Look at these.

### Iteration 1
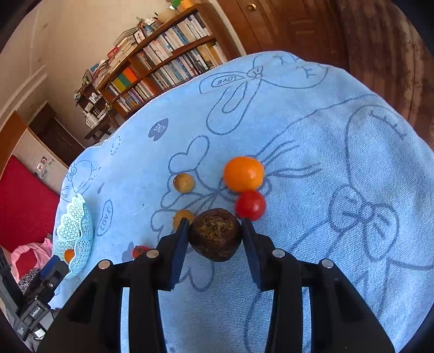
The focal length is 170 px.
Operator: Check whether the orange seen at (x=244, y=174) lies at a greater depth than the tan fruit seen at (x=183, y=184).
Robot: No
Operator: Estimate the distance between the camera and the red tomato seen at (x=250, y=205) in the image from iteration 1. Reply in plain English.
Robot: Somewhere near 139 mm.
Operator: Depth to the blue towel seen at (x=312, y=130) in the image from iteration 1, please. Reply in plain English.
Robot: Its depth is about 167 mm.

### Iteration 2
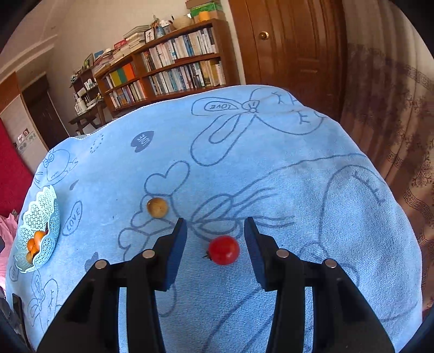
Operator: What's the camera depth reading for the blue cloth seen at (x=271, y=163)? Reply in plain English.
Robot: Looks like 220 mm.
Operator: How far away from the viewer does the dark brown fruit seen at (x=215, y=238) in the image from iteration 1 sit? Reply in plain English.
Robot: Close to 105 mm.

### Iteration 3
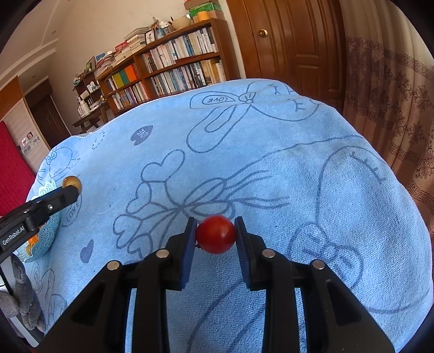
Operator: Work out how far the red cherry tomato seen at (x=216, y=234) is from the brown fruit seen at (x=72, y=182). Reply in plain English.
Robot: I get 159 mm.

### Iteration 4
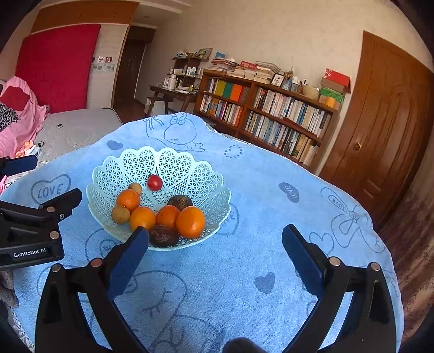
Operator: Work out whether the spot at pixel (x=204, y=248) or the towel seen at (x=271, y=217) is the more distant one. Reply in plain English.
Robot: The towel seen at (x=271, y=217), by depth.
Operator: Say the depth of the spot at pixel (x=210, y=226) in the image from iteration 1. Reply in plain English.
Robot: That's 109 mm.
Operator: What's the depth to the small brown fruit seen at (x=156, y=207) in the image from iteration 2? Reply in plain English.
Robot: 191 mm, roughly.
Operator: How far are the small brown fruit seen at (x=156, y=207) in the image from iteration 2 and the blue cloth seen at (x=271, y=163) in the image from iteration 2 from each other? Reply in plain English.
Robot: approx 159 mm
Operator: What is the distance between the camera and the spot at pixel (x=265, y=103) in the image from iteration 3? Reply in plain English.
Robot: I'd say 293 mm.
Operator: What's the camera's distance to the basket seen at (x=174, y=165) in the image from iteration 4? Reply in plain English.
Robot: 321 mm or so.
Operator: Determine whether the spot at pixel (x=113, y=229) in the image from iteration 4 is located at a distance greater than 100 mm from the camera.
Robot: Yes
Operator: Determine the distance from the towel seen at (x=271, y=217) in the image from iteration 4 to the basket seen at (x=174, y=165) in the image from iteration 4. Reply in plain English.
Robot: I get 218 mm.
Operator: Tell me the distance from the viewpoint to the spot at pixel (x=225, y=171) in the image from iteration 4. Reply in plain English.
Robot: Roughly 412 mm.
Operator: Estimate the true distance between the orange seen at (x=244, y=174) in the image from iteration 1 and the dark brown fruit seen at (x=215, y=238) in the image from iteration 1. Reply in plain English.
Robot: I'd say 73 mm.
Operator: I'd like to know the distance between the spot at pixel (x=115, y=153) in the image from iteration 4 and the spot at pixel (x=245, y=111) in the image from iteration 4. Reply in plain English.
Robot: Somewhere around 1469 mm.
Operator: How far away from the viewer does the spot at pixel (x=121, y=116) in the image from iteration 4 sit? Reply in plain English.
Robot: That's 2839 mm.
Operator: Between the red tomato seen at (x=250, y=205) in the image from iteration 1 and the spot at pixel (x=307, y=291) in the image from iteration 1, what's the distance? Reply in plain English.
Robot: That's roughly 89 mm.
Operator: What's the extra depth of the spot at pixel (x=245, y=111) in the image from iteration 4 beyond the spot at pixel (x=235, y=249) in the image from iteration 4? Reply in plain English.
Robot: The spot at pixel (x=245, y=111) in the image from iteration 4 sits 1291 mm further back.
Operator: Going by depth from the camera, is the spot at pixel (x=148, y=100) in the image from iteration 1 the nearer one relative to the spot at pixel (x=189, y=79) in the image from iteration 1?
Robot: No
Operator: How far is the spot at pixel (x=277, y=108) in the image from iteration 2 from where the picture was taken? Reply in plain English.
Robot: Around 307 mm.
